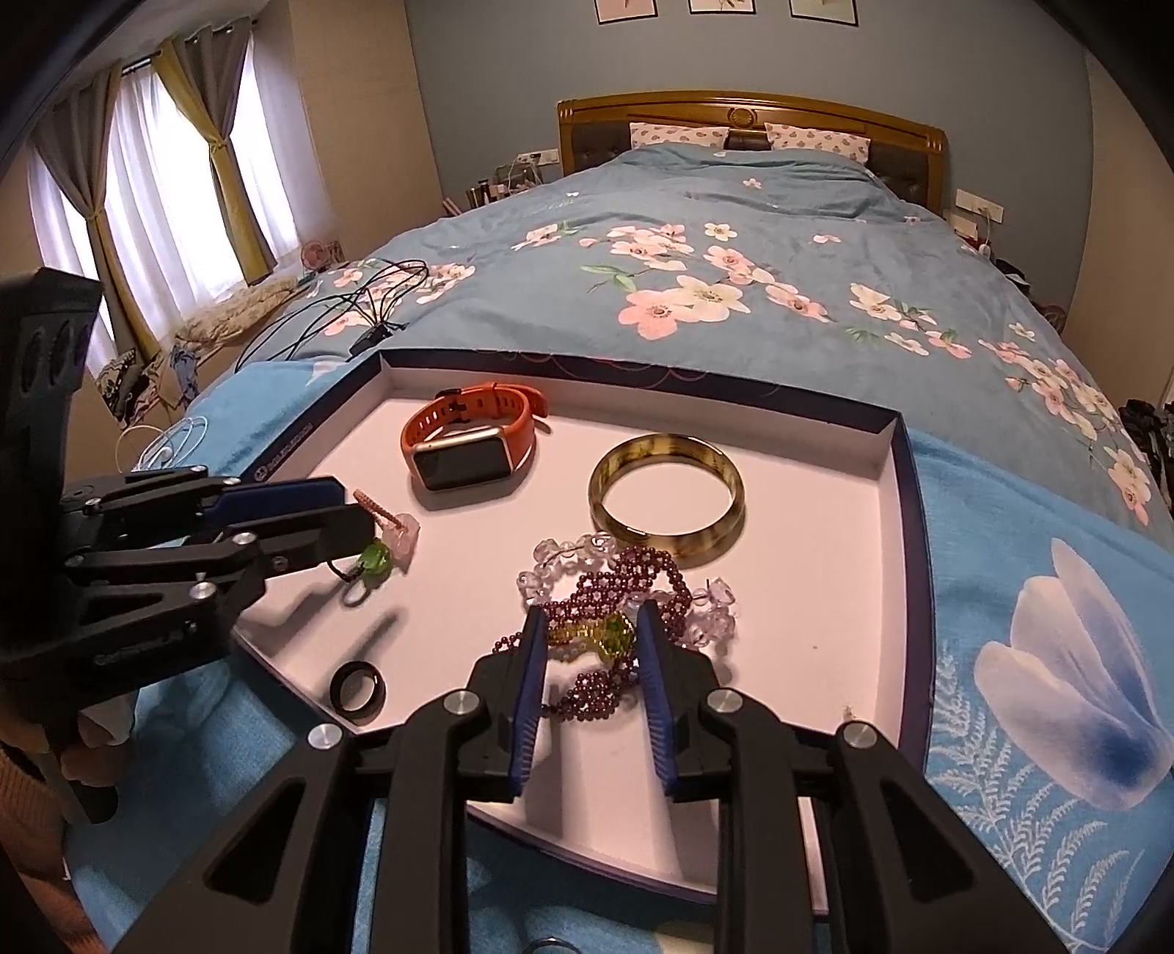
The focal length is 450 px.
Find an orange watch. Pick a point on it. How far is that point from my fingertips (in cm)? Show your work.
Where the fingertips would meet: pixel (593, 632), depth: about 12.9 cm
Orange watch: pixel (483, 455), depth: about 18.9 cm
Forward = object depth - fingertip depth = 18.9 - 12.9 = 6.0 cm
Right of the fingertips: about -4.7 cm
Down from the fingertips: about -5.9 cm
Distance = sqrt(forward^2 + right^2 + down^2) = sqrt(6.0^2 + (-4.7)^2 + (-5.9)^2) = 9.6 cm
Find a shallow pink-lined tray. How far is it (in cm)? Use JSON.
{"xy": [821, 647], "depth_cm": 13.0}
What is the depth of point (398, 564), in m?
0.175
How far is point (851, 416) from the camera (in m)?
0.171
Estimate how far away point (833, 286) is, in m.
0.565
